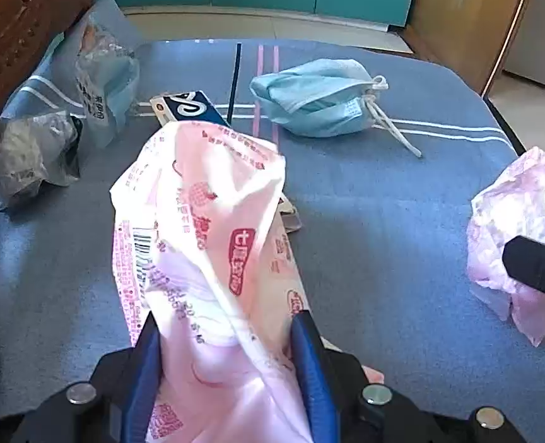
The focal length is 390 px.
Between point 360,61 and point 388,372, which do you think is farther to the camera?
point 360,61

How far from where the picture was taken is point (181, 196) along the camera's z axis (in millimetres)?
102

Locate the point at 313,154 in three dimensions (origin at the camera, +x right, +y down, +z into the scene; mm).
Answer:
(29, -46, 265)

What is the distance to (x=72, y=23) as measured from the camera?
27.5 centimetres

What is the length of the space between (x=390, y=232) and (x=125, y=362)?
0.182m

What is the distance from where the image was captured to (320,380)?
0.085m

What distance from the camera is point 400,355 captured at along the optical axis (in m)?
0.178

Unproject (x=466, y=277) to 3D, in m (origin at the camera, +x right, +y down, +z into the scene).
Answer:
(0.119, 0.033, 0.212)

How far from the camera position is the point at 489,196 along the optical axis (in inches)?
6.05

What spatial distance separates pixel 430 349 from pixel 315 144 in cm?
15.9

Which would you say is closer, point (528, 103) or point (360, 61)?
point (360, 61)

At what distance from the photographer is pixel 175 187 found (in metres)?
0.102

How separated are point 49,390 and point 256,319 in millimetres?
115

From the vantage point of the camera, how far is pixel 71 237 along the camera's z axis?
199 mm

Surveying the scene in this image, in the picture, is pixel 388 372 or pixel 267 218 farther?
pixel 388 372

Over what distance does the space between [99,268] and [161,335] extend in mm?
109

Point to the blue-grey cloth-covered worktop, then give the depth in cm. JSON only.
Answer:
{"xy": [400, 223], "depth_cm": 23.3}

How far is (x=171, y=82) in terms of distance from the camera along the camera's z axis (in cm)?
30.6

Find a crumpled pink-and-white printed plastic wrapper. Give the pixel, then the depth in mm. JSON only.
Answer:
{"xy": [217, 286], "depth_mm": 96}
